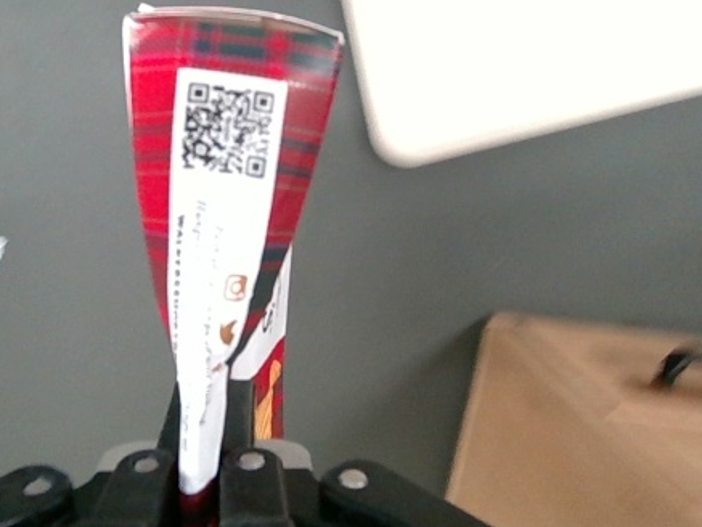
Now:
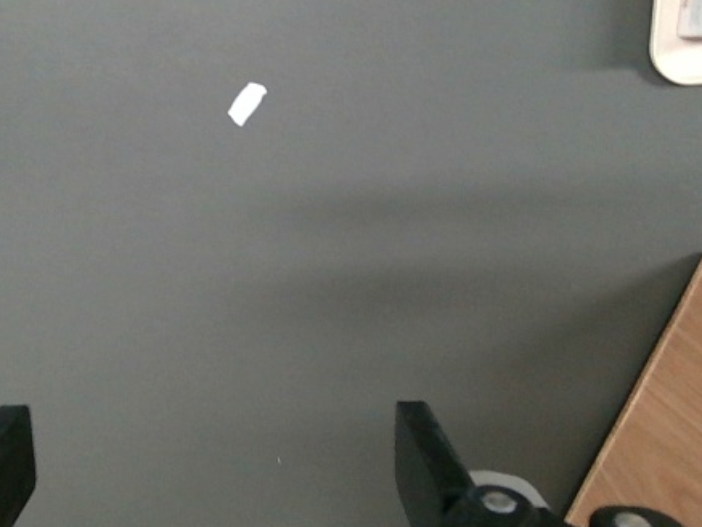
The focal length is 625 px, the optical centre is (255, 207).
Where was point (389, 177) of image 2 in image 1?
[152, 302]
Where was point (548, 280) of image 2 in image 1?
[341, 370]
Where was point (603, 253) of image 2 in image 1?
[388, 333]
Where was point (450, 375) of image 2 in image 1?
hidden
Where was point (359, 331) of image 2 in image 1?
hidden
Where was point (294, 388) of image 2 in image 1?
hidden
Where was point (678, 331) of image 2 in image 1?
[477, 398]
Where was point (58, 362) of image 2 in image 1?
out of view
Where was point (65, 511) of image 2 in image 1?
out of view
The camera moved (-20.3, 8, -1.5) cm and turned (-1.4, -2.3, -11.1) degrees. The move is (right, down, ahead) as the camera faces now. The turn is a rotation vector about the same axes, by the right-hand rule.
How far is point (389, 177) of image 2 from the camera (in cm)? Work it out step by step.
In image 1: (152, 302)
Lens distortion: small
Without the rotation = (152, 302) rotated by (1.4, 2.3, 11.1) degrees = (163, 267)
Disparity in x = 163 - 389 = -226 px
Pixels from centre = 163 - 255 = -92 px
Depth = (focal length * move right - pixels from centre * move ahead) / disparity = (625 * (-20.3) - (-92) * (-1.5)) / (-226) = (-12687.5 - 138) / (-226) = -12825.5 / (-226) = 56.8 cm
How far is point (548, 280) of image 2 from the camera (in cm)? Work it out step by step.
In image 1: (341, 370)
Lens distortion: small
Without the rotation = (341, 370) rotated by (1.4, 2.3, 11.1) degrees = (334, 371)
Disparity in x = 334 - 548 = -214 px
Pixels from centre = 334 - 255 = 79 px
Depth = (focal length * move right - pixels from centre * move ahead) / disparity = (625 * (-20.3) - 79 * (-1.5)) / (-214) = (-12687.5 - (-118.5)) / (-214) = -12569 / (-214) = 58.7 cm
